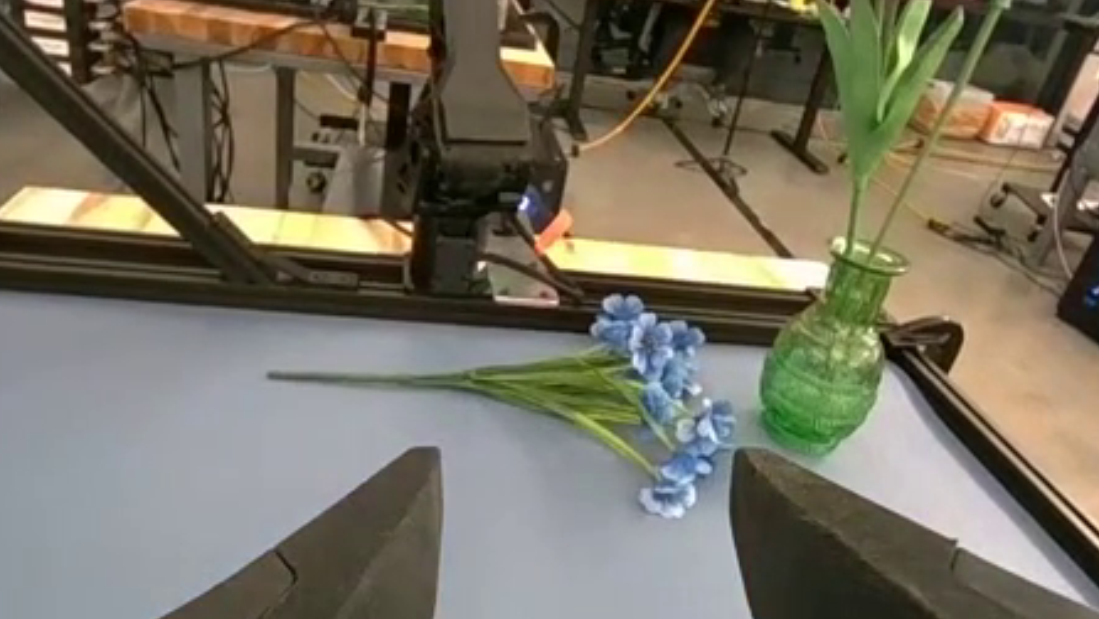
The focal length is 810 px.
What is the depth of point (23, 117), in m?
3.040
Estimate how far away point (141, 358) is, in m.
0.498
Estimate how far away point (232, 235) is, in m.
0.548
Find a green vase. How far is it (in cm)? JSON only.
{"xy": [821, 373], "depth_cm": 49.2}
